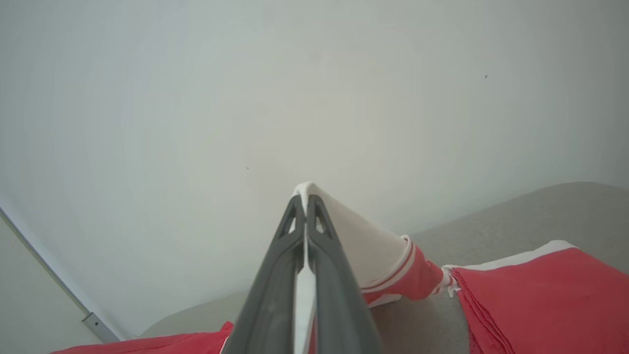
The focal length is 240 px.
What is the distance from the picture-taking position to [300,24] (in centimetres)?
49.7

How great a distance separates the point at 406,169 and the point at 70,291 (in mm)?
1255

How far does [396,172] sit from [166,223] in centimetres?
66.5

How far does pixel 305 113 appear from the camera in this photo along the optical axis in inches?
21.69

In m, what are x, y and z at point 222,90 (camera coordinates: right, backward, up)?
(-0.214, -0.566, 0.200)

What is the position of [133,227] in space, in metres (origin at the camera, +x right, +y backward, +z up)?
(-0.561, -0.739, -0.163)

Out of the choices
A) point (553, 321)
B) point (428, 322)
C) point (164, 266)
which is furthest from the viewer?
point (164, 266)

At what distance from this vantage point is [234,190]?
2.102 ft

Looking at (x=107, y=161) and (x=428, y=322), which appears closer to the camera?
(x=428, y=322)

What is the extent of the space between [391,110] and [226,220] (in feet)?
1.680

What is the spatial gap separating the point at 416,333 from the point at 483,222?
244 millimetres

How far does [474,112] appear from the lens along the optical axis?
49.2cm

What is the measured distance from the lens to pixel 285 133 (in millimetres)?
573

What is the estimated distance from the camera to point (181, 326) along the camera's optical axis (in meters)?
0.549

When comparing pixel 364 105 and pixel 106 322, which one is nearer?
pixel 364 105

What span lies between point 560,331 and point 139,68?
844mm

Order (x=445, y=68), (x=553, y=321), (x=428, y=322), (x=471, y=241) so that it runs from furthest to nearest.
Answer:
(x=445, y=68) > (x=471, y=241) > (x=428, y=322) > (x=553, y=321)

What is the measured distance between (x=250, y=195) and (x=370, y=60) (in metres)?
0.431

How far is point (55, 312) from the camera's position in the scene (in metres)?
0.777

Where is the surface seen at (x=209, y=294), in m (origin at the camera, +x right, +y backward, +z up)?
(-0.335, -0.769, -0.382)

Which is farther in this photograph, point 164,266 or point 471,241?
point 164,266

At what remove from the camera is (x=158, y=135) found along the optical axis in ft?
2.067

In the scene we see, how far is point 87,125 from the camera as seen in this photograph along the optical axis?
2.165 feet
